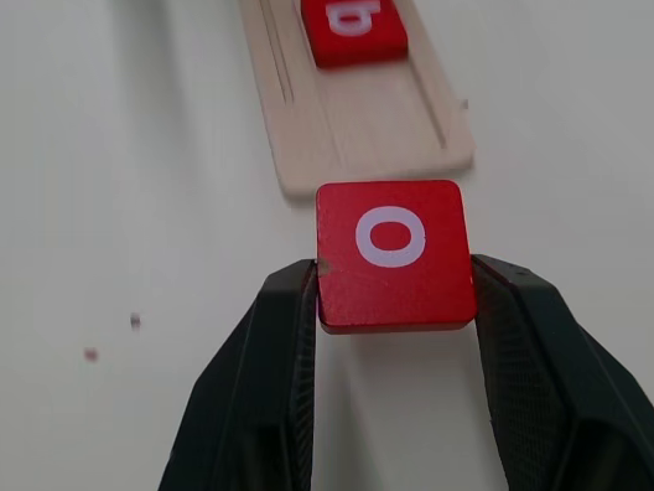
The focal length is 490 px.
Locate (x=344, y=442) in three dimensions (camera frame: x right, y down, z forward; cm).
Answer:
(0.4, 4.7, 11.8)

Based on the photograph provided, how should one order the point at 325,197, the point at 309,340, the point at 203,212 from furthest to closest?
the point at 203,212, the point at 325,197, the point at 309,340

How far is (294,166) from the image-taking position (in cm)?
14.6

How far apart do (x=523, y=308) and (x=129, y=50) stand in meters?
0.151

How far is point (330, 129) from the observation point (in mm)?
151

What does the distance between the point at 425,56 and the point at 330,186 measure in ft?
0.283

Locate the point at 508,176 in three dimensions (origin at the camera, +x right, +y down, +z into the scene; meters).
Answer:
(0.057, -0.022, 0.152)

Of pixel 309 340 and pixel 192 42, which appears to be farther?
pixel 192 42

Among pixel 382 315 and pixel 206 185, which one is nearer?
pixel 382 315

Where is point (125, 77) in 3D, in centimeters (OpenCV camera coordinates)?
(-6.5, -5.5, 15.9)

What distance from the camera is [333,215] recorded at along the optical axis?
0.334 feet

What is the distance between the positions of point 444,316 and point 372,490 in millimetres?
50

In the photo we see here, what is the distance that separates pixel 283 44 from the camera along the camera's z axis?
16.2 cm

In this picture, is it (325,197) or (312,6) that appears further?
(312,6)

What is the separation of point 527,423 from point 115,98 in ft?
0.484

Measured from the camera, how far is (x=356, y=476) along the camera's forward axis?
0.378ft

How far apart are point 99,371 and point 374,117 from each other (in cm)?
10.6

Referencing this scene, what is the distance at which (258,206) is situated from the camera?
144 mm

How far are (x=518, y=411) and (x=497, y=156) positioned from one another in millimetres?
100

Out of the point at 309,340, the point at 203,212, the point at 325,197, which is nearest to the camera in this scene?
the point at 309,340

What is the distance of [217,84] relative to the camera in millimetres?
159

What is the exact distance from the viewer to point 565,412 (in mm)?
60

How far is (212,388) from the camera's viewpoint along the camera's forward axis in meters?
0.067
